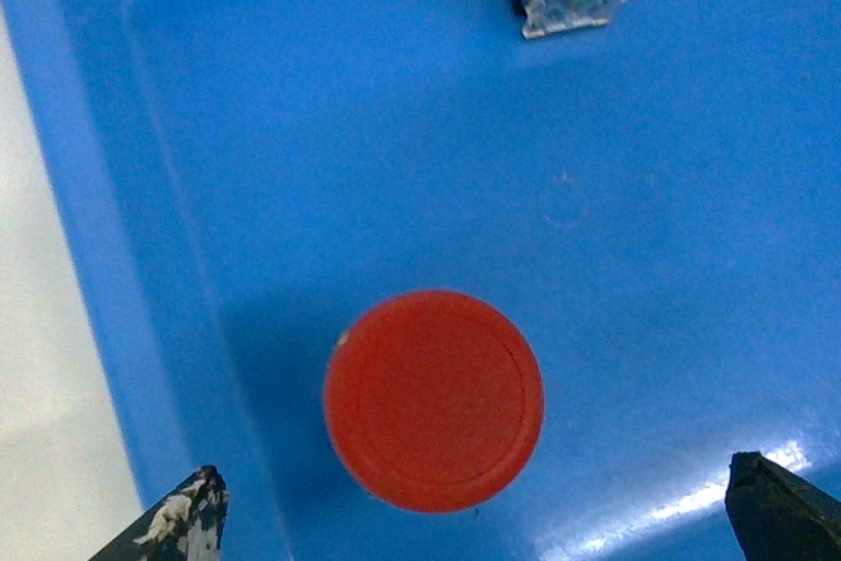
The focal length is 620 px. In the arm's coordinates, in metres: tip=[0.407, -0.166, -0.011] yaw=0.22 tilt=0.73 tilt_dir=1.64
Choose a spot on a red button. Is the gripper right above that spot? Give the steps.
Red button: at (432, 401)
Going straight down, the gripper lands at: (478, 486)
Error right in the picture ≈ -0.007 m
Error up in the picture ≈ 0.015 m
Picture right, in the arm's axes = (cos(yaw), sin(yaw)) = (cos(0.22), sin(0.22)) = (0.976, 0.218)
Picture up, in the arm's axes = (-sin(yaw), cos(yaw)) = (-0.218, 0.976)
Move = error right × picture right + error up × picture up = -0.007 × (0.976, 0.218) + 0.015 × (-0.218, 0.976) = (-0.010, 0.013) m
Goal = tip + move = (0.407, -0.166) + (-0.010, 0.013) = (0.397, -0.153) m
Length of the move = √((-0.010)² + 0.013²) = 0.016 m
Lined up (within 0.02 m)? 0.016 < 0.02, so yes
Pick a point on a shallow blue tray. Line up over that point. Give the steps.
Shallow blue tray: at (690, 241)
Going straight down, the gripper lands at: (478, 486)
Error right in the picture ≈ 0.089 m
Error up in the picture ≈ 0.074 m
Picture right, in the arm's axes = (cos(yaw), sin(yaw)) = (cos(0.22), sin(0.22)) = (0.976, 0.218)
Picture up, in the arm's axes = (-sin(yaw), cos(yaw)) = (-0.218, 0.976)
Move = error right × picture right + error up × picture up = 0.089 × (0.976, 0.218) + 0.074 × (-0.218, 0.976) = (0.071, 0.092) m
Goal = tip + move = (0.407, -0.166) + (0.071, 0.092) = (0.478, -0.074) m
Length of the move = √(0.071² + 0.092²) = 0.116 m
Lined up before moving (within 0.02 m)? 0.116 ≥ 0.02, so no
